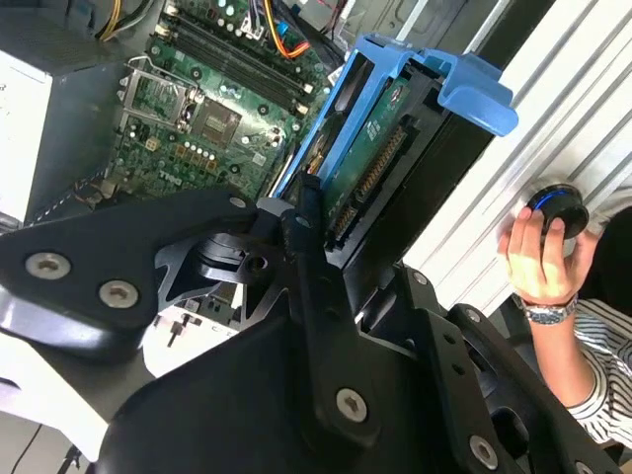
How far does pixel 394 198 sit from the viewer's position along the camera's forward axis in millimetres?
120

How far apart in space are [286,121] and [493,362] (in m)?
0.358

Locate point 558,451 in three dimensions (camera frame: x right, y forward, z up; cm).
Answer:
(4.9, 7.8, -4.4)

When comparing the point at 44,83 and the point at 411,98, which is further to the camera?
the point at 44,83

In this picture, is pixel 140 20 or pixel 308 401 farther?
pixel 140 20

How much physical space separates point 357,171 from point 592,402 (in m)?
0.711

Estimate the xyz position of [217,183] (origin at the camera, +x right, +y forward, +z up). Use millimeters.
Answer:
(-111, 452, 60)

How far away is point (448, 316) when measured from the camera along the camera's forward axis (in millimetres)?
117

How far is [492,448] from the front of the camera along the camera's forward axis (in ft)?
0.224

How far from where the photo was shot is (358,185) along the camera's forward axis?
0.408ft

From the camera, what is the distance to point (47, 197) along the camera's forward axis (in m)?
0.341

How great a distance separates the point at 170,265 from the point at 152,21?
0.377m

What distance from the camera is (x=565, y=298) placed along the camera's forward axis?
19.27 inches

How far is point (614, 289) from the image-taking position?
2.332 feet

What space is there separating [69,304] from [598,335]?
3.009 ft

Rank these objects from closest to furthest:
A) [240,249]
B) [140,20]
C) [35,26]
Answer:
1. [240,249]
2. [35,26]
3. [140,20]

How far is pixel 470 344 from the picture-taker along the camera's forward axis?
0.109 meters
